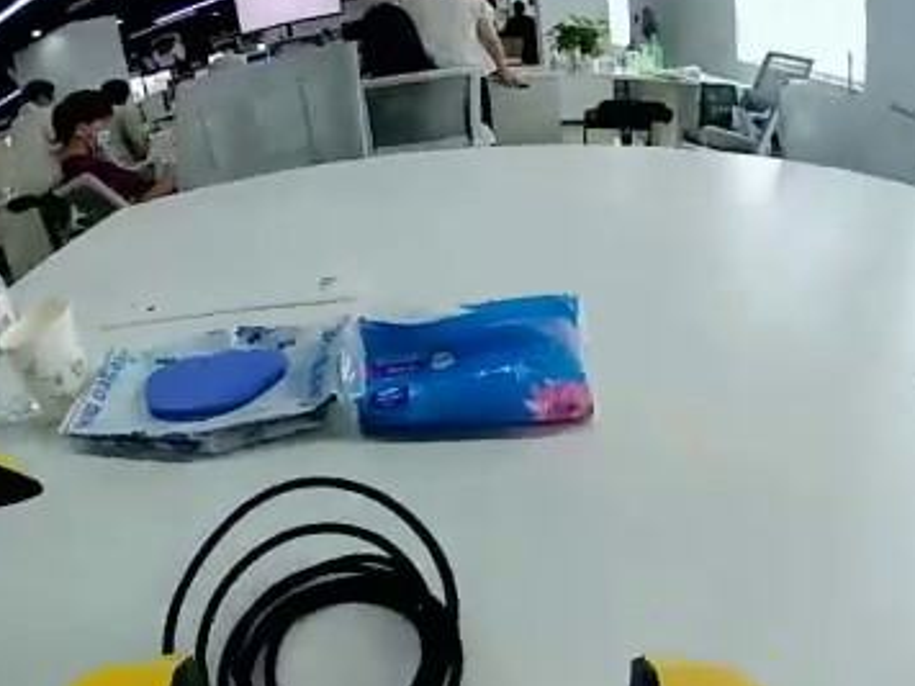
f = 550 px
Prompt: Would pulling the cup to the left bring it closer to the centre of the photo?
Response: No

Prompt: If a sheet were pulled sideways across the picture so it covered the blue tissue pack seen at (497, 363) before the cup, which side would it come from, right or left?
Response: Right

